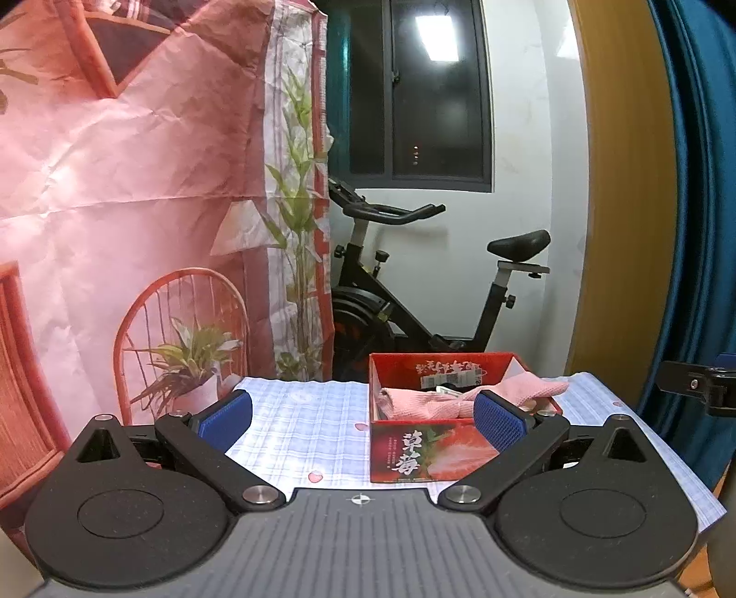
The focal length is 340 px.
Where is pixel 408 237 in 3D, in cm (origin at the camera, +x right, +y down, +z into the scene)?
(20.8, -33.7, 152.6)

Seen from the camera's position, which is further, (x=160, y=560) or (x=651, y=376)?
(x=651, y=376)

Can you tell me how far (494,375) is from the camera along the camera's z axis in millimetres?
670

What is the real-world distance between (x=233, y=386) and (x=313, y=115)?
870mm

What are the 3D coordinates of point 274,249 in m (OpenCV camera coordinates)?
(-0.241, -0.171, 0.915)

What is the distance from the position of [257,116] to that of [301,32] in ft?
1.410

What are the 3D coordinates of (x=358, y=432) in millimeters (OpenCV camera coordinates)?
(-7, 229, 626)

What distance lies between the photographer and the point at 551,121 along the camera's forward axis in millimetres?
1154

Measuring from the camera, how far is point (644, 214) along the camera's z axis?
687 millimetres

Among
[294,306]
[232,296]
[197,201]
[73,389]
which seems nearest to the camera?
[73,389]

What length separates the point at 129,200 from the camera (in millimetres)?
452

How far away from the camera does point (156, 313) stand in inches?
21.54

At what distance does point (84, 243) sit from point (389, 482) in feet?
1.978

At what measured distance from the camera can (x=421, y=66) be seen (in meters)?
1.386

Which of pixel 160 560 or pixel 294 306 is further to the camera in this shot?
pixel 294 306

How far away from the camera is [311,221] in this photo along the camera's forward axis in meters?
1.092

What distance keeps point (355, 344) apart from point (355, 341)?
0.016 m

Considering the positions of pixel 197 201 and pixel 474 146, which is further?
pixel 474 146

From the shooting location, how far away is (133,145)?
0.432 metres

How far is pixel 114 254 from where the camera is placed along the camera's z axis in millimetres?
442

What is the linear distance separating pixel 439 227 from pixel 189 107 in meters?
1.170

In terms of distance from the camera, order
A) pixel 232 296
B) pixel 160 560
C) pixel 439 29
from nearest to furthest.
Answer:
pixel 160 560, pixel 232 296, pixel 439 29

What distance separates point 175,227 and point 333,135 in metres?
1.356
